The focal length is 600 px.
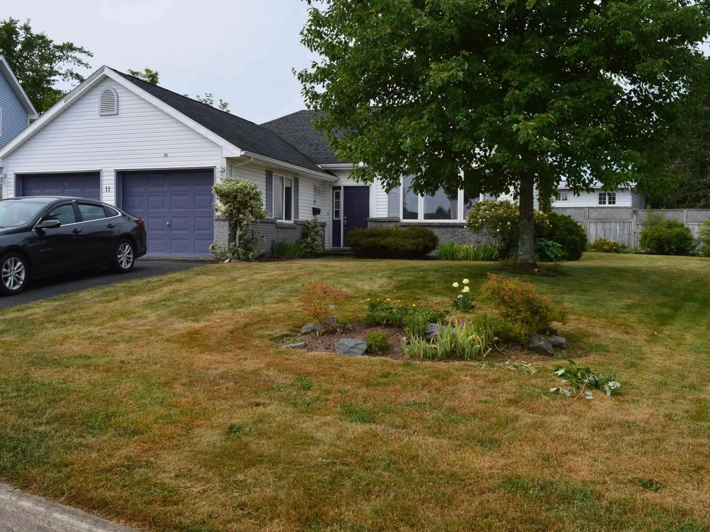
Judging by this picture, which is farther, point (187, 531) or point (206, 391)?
point (206, 391)

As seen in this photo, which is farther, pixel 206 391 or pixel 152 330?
pixel 152 330

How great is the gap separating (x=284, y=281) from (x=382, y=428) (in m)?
7.04

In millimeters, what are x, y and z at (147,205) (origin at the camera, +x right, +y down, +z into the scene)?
(-5865, -1719, 17055)

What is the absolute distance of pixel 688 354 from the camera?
6730 mm

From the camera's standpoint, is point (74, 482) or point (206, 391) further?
point (206, 391)

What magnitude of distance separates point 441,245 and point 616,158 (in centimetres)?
822

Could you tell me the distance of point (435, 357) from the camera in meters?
6.35

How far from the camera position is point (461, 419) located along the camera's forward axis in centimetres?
442

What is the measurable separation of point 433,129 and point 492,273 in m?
2.53

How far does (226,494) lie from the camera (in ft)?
10.6

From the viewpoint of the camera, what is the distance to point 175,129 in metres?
16.4

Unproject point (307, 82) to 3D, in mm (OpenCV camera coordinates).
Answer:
(-978, -3762, 12326)

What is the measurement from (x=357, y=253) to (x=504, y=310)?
1161 centimetres

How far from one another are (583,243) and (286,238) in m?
8.28

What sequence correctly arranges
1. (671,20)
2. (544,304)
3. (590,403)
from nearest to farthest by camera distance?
(590,403), (544,304), (671,20)

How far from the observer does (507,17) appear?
32.4 feet

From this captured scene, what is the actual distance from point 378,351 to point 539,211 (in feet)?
33.5

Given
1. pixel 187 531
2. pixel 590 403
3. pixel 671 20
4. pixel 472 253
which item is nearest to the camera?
pixel 187 531

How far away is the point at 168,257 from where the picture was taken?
649 inches

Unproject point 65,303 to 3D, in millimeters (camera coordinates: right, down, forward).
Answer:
(-4455, 578, 9263)

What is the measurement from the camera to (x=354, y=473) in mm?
3461

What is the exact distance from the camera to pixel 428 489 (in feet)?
10.8
